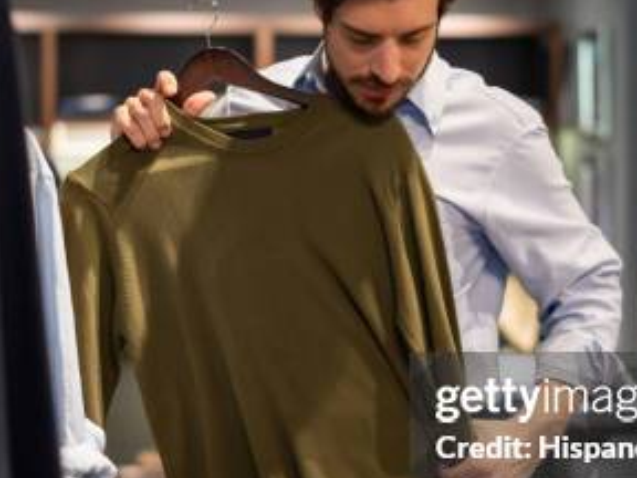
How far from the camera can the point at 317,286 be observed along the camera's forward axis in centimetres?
206

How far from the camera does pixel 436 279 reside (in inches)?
79.1

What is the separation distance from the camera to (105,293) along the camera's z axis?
2.10 m

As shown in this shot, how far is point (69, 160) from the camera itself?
4.58 metres

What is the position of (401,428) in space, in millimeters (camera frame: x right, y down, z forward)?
(92, 209, 2016)

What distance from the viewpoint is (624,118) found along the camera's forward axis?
6731 mm

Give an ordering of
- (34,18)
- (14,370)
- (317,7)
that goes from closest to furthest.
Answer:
(14,370), (317,7), (34,18)

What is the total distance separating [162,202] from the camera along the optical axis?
6.84 ft

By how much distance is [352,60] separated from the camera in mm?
2034

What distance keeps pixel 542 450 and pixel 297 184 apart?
16.9 inches

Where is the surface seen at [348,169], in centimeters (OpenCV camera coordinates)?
(3, -8, 206)

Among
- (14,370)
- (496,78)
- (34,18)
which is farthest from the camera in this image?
(34,18)

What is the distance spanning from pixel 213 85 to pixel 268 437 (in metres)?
0.42

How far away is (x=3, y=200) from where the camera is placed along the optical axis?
4.43 feet

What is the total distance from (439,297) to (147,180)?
1.19 ft

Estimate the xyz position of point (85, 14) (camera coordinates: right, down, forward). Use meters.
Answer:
(-0.61, -0.58, 4.74)

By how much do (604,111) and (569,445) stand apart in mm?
4274

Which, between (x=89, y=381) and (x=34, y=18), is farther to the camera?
(x=34, y=18)

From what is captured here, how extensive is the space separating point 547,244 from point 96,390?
54 cm

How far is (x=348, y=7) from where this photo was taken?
6.55 feet

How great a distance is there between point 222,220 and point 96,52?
8.21 feet

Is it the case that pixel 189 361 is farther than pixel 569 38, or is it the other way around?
pixel 569 38
